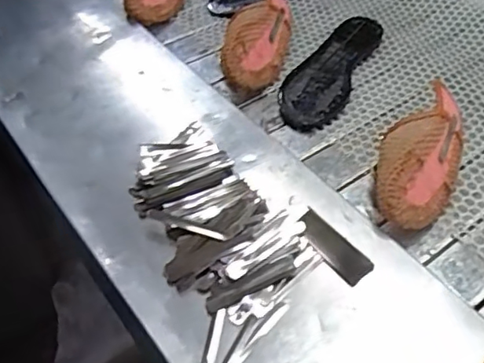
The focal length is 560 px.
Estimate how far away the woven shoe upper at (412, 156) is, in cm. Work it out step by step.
Edges: (437, 79), (406, 233)
Physical size ≈ 18.0 cm
Size in pixels = √((437 − 406)² + (233 − 79)²) = 157 px
Distance from the camera = focal length × physical size / size in pixels = 560 × 18.0 / 157 = 64.2 cm
